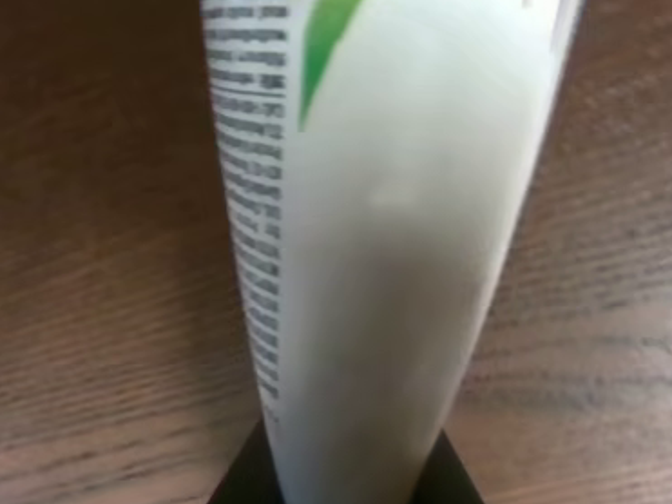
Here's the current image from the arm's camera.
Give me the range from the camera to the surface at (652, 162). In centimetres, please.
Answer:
11.6
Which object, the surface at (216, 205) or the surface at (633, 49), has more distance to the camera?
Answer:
surface at (216, 205)
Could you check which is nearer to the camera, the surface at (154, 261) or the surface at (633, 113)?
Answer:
surface at (633, 113)
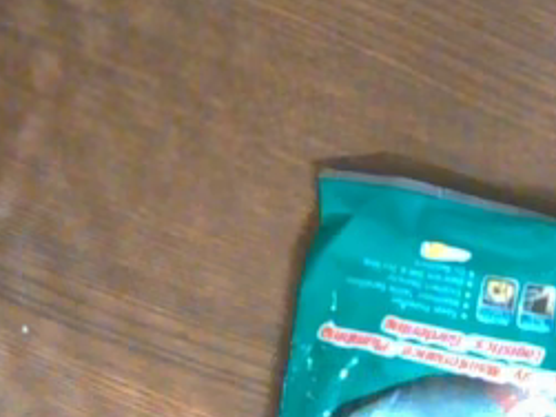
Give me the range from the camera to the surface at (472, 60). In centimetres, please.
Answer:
33.4
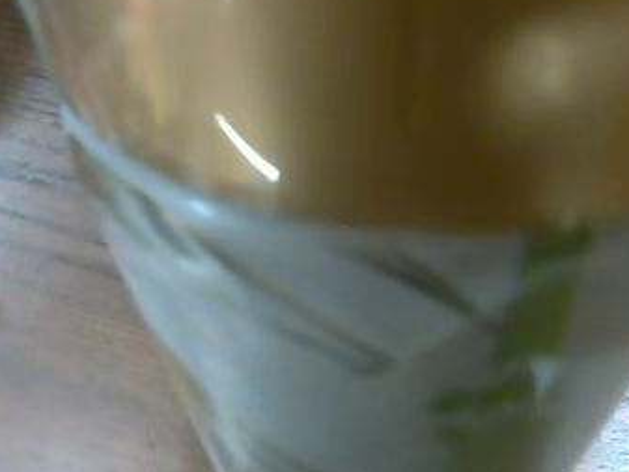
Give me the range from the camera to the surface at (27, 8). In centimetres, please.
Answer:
12.5
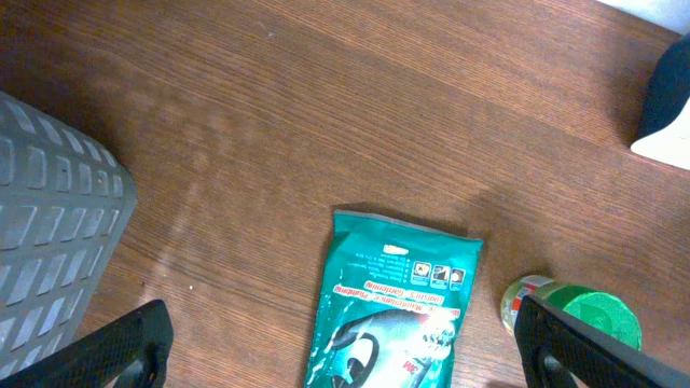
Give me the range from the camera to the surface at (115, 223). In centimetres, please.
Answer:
29.8
